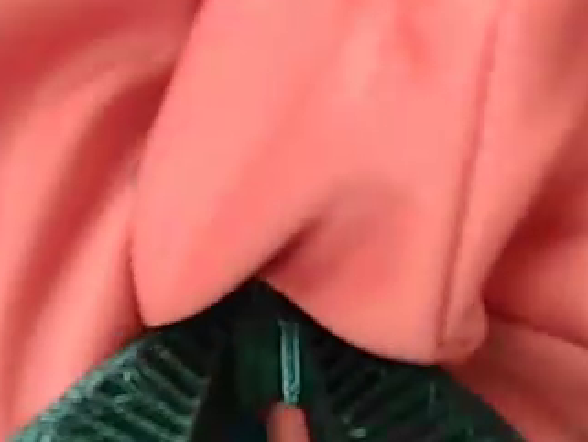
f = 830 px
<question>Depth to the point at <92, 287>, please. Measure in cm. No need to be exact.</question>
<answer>12 cm.</answer>
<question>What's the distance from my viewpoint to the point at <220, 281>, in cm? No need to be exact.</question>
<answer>About 11 cm from the camera.</answer>
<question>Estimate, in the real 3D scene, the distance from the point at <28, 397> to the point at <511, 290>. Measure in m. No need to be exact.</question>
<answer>~0.07 m</answer>
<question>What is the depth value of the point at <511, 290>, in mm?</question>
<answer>About 109 mm.</answer>
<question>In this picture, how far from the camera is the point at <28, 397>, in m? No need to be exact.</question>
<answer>Its depth is about 0.12 m.</answer>
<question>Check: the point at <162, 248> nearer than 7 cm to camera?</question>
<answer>no</answer>
